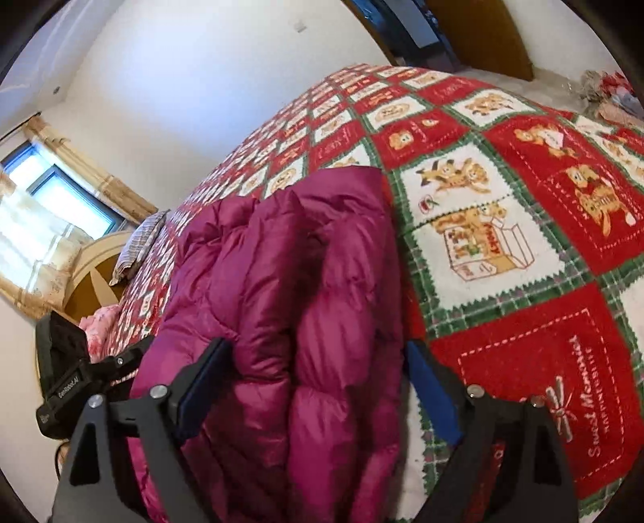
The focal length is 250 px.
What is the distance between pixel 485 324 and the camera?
92mm

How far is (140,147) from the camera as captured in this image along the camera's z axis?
1.663 meters

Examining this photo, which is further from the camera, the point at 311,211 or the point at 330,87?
the point at 330,87

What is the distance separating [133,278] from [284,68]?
1961 mm

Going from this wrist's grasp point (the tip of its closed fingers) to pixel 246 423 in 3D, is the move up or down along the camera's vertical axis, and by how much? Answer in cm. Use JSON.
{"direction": "down", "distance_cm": 2.3}

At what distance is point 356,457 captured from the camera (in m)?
0.074

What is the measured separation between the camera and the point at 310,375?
0.088 metres

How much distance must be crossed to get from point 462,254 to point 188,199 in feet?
4.837

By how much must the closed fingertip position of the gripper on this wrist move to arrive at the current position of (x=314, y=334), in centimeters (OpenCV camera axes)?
(-0.1, -1.3, -3.8)

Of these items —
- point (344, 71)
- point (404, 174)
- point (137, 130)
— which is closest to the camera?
point (404, 174)

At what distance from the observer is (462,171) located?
146mm

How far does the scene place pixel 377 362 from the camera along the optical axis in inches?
3.68

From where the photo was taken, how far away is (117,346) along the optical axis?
0.702m

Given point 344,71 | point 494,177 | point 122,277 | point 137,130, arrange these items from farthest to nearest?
point 137,130 > point 122,277 > point 344,71 > point 494,177

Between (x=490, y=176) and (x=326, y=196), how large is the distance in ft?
0.382

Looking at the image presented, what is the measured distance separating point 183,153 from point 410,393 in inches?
96.39

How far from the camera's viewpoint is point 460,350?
0.306ft

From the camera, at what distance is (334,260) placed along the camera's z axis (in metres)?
0.109

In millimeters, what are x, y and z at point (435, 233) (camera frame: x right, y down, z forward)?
(73, -25, 136)

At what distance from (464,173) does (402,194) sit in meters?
0.052

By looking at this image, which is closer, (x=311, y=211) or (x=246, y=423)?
(x=246, y=423)

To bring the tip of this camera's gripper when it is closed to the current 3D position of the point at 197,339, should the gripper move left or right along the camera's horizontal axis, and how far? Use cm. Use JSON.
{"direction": "left", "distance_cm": 6.0}

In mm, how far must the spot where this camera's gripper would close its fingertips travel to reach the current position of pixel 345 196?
81

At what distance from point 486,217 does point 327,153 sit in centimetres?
24.8

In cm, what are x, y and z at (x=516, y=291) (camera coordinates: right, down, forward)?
(9.5, 0.8, 8.7)

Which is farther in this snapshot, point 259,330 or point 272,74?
point 272,74

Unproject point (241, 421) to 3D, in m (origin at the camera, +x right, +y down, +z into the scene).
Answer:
(-0.029, 0.059, 0.083)
